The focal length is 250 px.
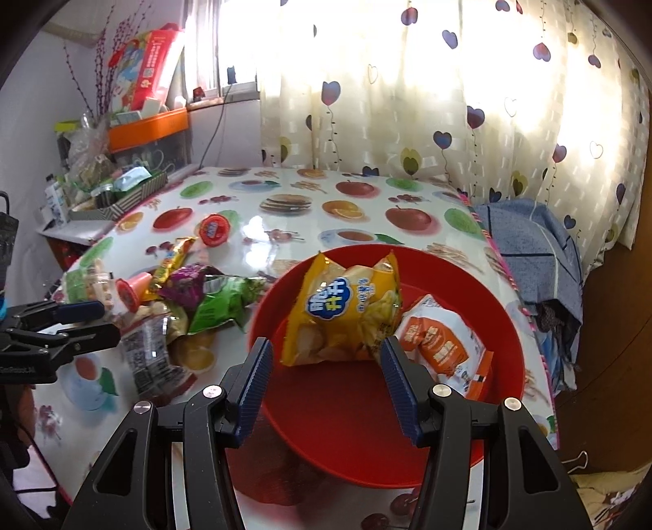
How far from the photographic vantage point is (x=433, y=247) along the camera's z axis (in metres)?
0.348

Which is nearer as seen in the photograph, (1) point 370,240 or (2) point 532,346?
(2) point 532,346

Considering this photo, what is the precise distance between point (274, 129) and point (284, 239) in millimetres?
441

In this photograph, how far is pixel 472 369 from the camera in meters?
0.150

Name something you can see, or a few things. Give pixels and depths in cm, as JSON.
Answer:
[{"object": "yellow chip bag", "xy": [342, 314], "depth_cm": 18.3}, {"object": "orange-and-white packet", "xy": [444, 346], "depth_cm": 15.0}, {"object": "red bowl", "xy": [505, 326], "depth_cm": 17.9}]

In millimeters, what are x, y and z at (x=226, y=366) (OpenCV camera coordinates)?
(-89, 80, 204)

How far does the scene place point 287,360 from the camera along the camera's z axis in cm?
18.3

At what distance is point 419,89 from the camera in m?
0.453

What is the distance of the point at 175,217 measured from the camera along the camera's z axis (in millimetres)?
416

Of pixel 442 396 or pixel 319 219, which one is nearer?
pixel 442 396

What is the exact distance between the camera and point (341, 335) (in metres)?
0.184

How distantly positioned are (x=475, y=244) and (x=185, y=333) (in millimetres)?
423

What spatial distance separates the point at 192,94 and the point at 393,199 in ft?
2.597

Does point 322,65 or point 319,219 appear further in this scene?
point 322,65

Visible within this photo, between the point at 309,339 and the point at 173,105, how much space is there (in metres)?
0.838

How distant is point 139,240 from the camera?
1.167ft

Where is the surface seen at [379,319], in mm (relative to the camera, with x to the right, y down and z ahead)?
(42, 32, 189)

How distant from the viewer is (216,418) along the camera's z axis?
68 millimetres
